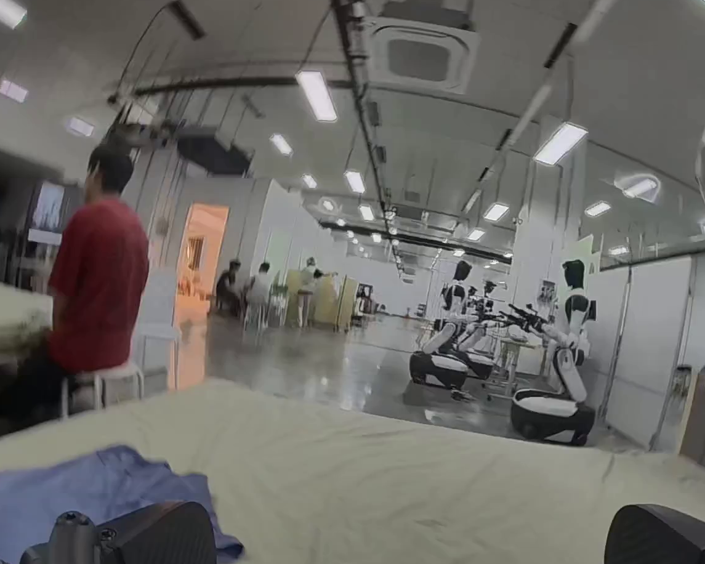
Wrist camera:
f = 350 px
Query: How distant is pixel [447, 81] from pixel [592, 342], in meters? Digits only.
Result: 3.50
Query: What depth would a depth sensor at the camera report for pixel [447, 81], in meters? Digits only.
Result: 3.34
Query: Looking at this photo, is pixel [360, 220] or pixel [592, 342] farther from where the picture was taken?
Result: pixel [360, 220]
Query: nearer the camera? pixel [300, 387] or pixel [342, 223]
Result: pixel [300, 387]
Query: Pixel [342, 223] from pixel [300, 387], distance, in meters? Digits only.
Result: 5.88
